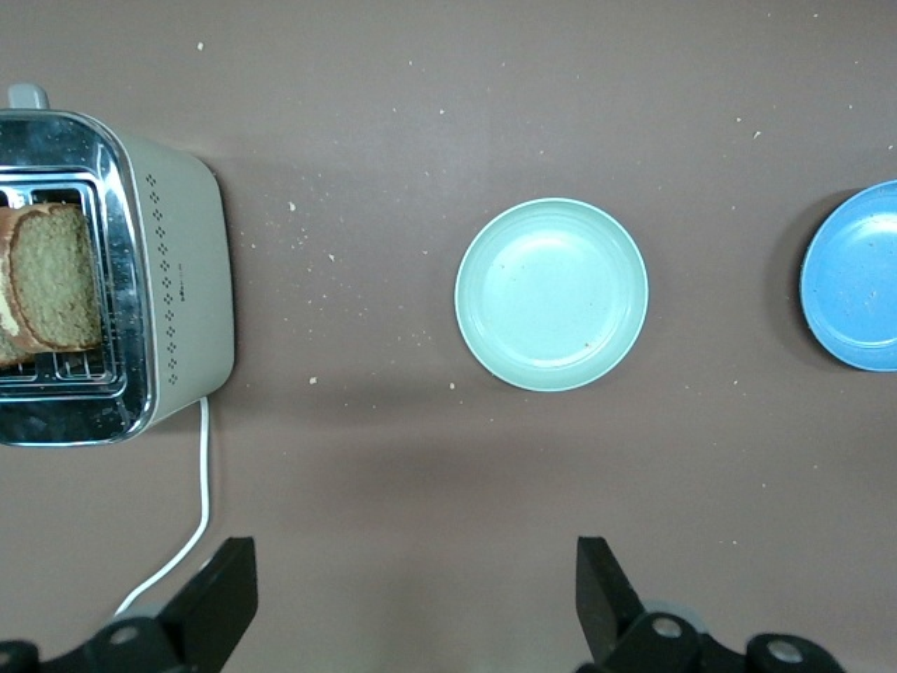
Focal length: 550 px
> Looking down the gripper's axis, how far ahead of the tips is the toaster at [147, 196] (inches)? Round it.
10 inches forward.
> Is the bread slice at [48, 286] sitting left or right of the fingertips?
Left, that's it.
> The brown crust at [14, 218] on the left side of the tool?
yes
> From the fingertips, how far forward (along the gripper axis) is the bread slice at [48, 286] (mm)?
The bread slice at [48, 286]: 214 millimeters.
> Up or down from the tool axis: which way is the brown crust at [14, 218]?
Go up.
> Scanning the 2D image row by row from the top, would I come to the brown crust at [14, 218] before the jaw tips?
Yes.
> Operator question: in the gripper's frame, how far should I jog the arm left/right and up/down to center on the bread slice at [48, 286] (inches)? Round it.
Go 11 inches left and 3 inches up.
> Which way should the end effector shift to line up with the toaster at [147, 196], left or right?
My answer: left.
